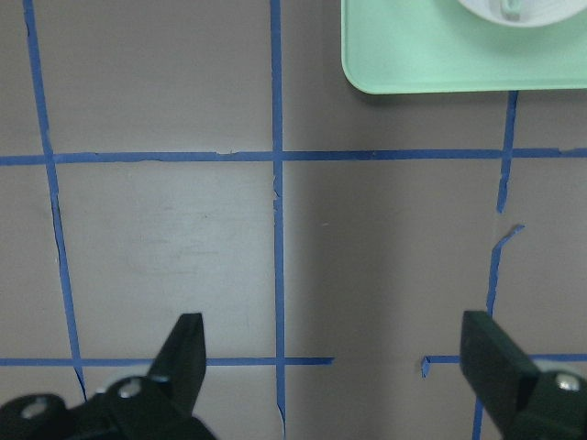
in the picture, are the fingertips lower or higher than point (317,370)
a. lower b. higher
b.
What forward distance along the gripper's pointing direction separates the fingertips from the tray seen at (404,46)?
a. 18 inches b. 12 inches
b.
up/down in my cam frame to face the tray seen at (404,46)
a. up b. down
a.
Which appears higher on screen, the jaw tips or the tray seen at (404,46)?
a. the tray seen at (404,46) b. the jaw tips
a.
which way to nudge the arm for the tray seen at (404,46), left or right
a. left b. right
b.
